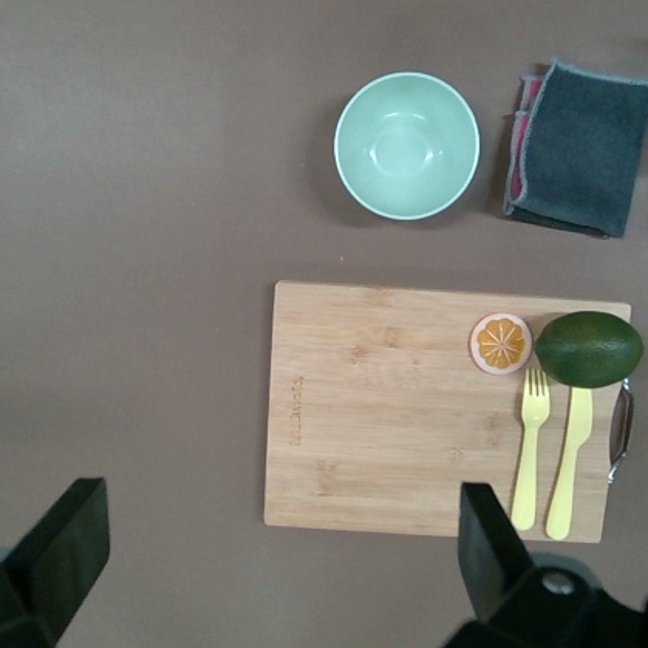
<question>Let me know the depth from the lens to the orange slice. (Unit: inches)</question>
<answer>21.6</answer>
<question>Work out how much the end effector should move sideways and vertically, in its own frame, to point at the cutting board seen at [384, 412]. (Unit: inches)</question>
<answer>right: 2.6; down: 4.4</answer>
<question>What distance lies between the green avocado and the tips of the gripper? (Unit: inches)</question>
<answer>15.8</answer>
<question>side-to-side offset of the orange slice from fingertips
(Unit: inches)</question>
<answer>right: 6.8</answer>
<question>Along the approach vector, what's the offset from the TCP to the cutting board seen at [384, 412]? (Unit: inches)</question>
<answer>15.3</answer>
